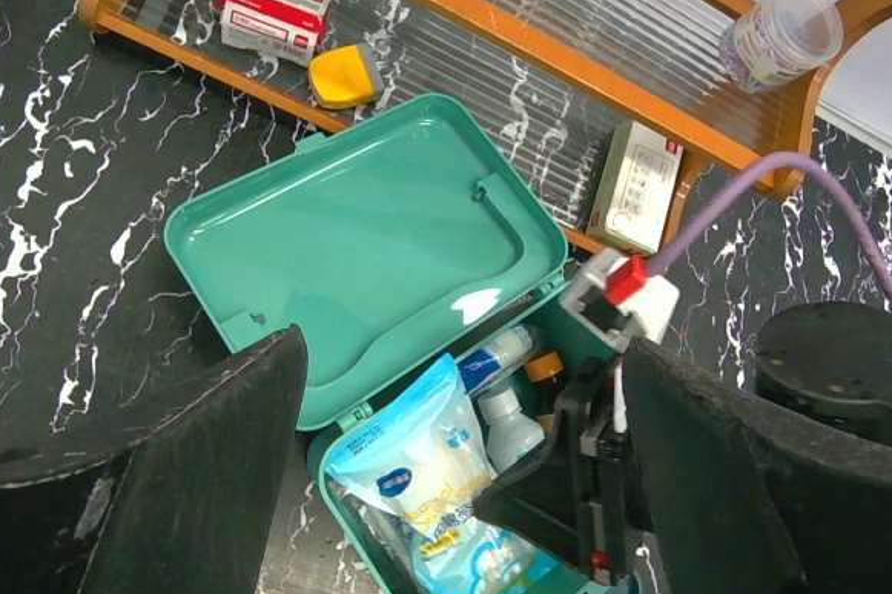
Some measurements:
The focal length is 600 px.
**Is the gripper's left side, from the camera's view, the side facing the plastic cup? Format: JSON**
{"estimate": "no"}

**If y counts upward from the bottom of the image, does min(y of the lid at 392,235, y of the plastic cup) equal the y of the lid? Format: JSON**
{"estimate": "yes"}

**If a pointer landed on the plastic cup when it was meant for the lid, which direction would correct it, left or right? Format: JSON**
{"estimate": "left"}

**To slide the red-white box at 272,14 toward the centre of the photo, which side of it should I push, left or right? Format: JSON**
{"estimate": "left"}

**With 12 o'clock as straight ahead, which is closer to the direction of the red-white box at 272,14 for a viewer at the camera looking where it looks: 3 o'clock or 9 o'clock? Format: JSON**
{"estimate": "9 o'clock"}

